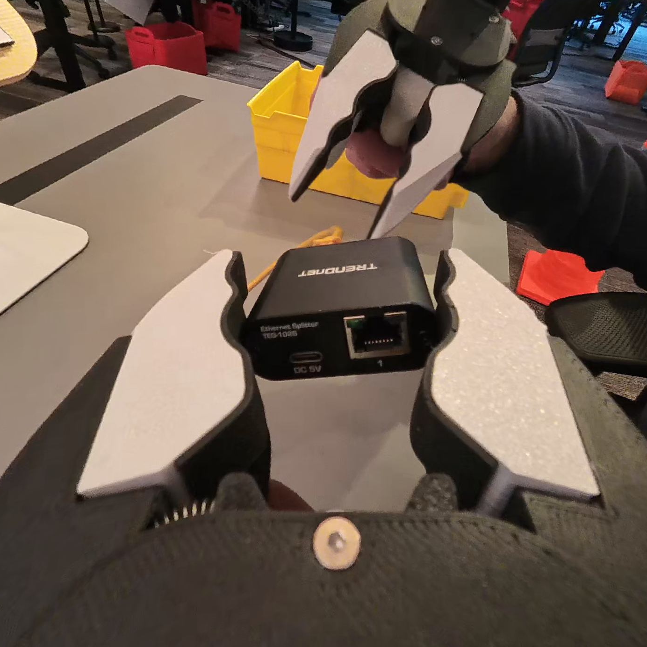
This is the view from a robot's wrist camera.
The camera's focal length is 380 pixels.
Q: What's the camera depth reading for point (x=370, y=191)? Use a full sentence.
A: In camera coordinates, point (x=370, y=191) has a depth of 19.2 inches.
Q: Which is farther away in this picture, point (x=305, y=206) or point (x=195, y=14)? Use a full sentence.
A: Measured from the camera, the farther of point (x=305, y=206) and point (x=195, y=14) is point (x=195, y=14).
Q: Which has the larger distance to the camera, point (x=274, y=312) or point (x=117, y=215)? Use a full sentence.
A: Of point (x=274, y=312) and point (x=117, y=215), the one sitting further away is point (x=117, y=215).
